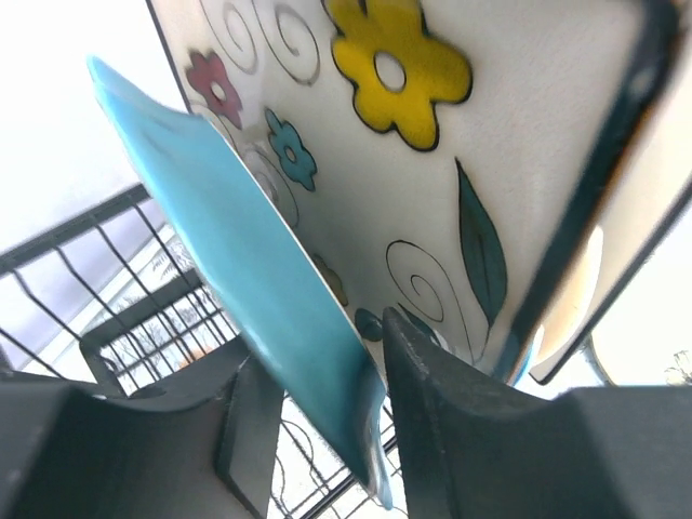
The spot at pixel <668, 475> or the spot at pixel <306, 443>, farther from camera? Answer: The spot at pixel <306, 443>
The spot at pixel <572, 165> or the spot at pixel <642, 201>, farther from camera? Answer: The spot at pixel <642, 201>
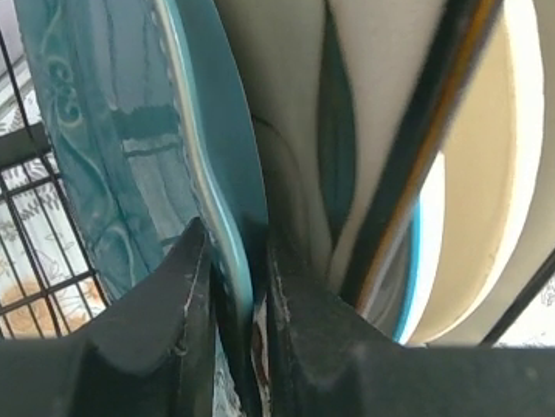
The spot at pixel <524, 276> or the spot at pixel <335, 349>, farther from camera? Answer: The spot at pixel <524, 276>
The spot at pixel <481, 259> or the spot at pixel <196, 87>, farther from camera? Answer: The spot at pixel <481, 259>
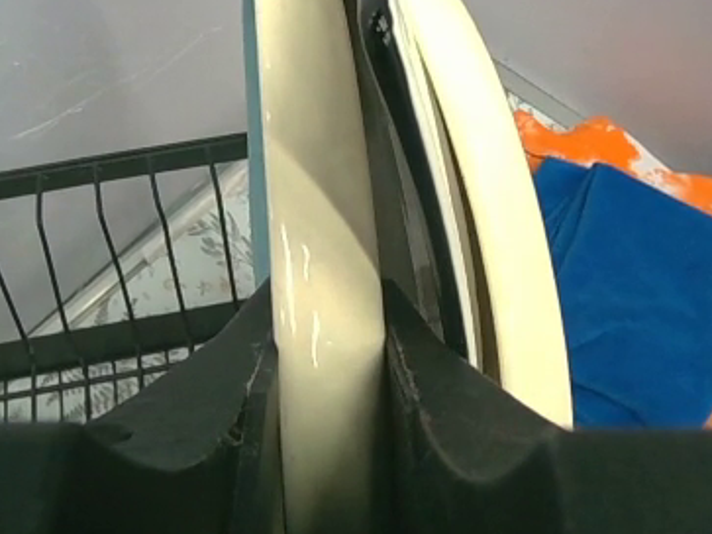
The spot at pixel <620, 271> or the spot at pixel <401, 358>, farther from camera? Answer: The spot at pixel <620, 271>
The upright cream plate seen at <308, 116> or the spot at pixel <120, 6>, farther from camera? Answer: The spot at pixel <120, 6>
